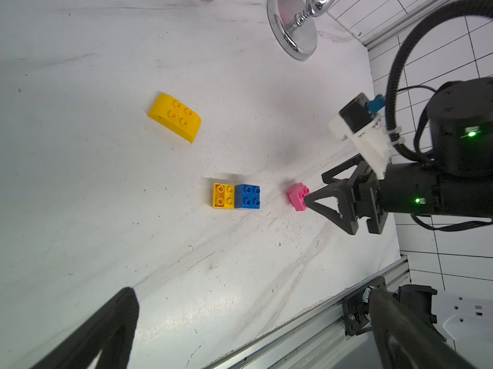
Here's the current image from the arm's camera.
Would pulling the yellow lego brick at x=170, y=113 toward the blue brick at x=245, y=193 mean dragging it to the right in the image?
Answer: yes
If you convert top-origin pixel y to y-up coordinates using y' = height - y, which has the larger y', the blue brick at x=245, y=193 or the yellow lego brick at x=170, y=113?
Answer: the yellow lego brick
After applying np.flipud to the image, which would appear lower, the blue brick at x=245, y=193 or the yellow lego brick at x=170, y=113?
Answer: the yellow lego brick
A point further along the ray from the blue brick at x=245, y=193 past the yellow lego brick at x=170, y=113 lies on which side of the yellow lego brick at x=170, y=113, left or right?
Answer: left
